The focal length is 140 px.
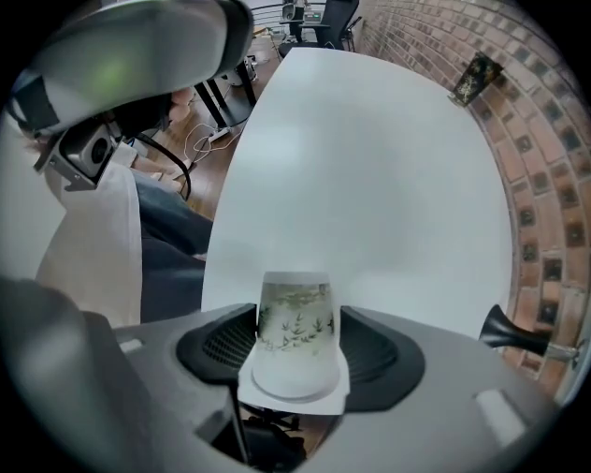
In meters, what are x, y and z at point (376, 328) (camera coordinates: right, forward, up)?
(0.045, 0.065, -0.052)

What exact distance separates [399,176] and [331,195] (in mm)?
105

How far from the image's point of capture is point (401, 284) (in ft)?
0.45

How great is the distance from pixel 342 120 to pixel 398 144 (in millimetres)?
95

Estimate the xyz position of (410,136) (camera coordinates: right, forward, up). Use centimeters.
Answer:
(19.4, 16.6, 16.9)

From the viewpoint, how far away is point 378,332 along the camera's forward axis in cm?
6.1

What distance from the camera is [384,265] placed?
0.469 ft

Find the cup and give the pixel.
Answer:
(295, 333)

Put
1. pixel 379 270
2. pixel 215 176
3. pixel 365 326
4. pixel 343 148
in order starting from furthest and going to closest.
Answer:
pixel 215 176
pixel 343 148
pixel 379 270
pixel 365 326

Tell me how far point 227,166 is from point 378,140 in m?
1.25

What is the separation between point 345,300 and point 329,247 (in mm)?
60

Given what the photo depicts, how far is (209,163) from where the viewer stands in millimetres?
1105

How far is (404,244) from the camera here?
0.14 meters

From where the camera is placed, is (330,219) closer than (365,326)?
No

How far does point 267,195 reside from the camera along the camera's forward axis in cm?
16.4

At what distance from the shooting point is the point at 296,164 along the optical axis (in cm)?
16.8

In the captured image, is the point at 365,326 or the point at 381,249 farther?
the point at 381,249

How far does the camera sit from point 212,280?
0.15 meters
